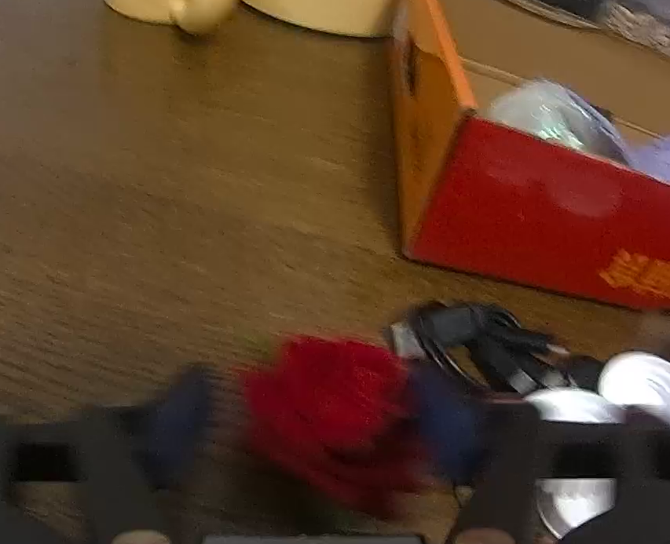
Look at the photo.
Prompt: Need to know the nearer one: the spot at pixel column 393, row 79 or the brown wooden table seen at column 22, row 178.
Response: the brown wooden table seen at column 22, row 178

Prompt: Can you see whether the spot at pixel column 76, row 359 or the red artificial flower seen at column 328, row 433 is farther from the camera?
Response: the spot at pixel column 76, row 359

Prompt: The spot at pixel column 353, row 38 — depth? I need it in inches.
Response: 15.5 in

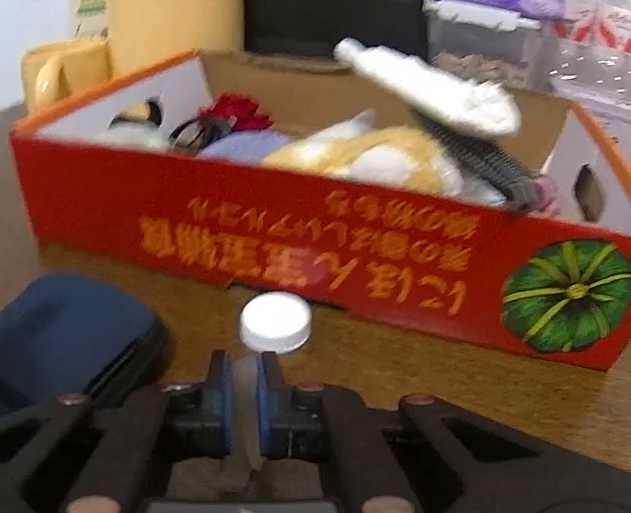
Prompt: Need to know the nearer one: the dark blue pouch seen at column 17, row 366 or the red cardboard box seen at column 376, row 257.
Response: the dark blue pouch

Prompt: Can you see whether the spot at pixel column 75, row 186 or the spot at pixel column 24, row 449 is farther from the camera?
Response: the spot at pixel column 75, row 186

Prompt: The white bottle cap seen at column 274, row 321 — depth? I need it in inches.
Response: 8.3 in

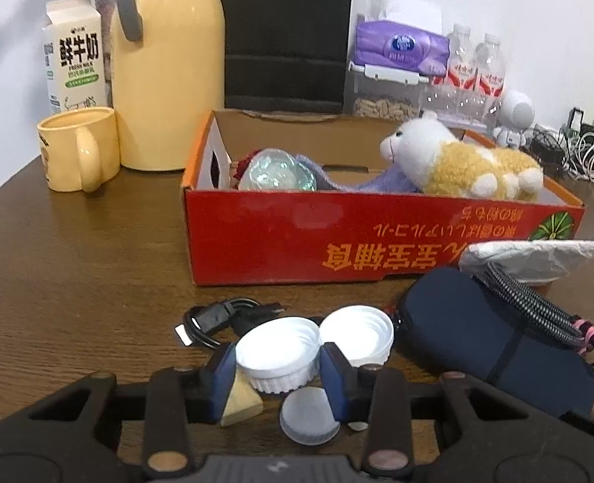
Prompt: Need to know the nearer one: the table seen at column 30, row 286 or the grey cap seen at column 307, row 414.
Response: the grey cap

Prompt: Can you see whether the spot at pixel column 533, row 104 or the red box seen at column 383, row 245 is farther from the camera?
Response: the spot at pixel column 533, row 104

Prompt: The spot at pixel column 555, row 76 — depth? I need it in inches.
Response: 24.1 in

